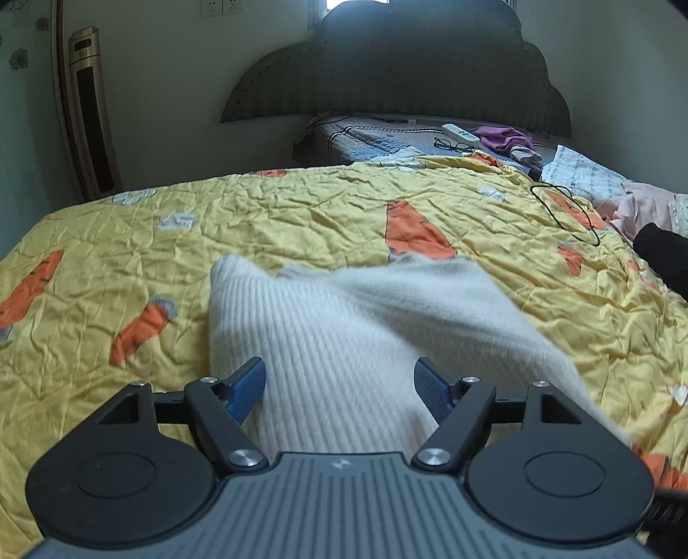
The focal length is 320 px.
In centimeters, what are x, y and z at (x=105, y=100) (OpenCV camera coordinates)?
(-93.8, -73.8, 86.5)

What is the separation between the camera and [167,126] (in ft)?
3.48

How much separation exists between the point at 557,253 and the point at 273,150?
119.8cm

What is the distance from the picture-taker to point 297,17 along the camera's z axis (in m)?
0.96

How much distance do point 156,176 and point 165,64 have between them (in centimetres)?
49.1

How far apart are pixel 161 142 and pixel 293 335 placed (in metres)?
1.31

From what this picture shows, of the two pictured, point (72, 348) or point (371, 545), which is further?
point (72, 348)

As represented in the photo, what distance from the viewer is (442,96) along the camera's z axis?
1.31 metres

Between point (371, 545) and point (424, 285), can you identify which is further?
point (424, 285)

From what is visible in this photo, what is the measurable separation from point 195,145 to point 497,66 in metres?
1.53

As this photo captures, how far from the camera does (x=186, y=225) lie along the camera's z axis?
0.43m

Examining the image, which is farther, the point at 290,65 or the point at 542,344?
the point at 290,65

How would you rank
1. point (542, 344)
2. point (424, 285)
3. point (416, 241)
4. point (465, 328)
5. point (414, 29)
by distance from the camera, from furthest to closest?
point (414, 29) > point (416, 241) > point (424, 285) > point (465, 328) > point (542, 344)

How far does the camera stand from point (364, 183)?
0.57m

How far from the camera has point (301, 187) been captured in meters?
0.54

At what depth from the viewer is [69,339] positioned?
0.820 feet

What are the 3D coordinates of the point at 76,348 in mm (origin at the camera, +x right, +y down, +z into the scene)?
(-271, 65, 243)

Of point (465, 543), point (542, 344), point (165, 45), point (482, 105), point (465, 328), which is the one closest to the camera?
point (465, 543)

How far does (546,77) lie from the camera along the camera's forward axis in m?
1.32

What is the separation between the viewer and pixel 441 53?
1161 mm

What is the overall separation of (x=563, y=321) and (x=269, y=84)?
129.1 centimetres

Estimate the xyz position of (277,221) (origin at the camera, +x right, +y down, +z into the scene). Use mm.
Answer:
(-88, -88, 437)

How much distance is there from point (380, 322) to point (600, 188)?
36.96 inches
